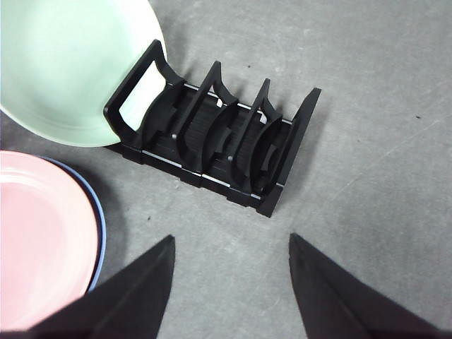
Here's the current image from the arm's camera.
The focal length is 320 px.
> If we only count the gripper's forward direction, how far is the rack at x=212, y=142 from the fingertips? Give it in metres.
Approximately 0.237 metres.
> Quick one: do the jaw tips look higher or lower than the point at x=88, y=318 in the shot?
In the shot, the jaw tips appear higher than the point at x=88, y=318.
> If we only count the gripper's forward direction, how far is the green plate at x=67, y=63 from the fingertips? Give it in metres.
Approximately 0.234 metres.
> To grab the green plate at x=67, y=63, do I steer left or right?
I'm going with left.
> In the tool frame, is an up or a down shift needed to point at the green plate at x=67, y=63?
You'd move up.
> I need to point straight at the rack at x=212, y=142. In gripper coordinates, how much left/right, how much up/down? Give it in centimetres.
Shift 2.2 centimetres left and 2.9 centimetres down.
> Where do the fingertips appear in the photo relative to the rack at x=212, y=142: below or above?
In the photo, the fingertips are below the rack at x=212, y=142.
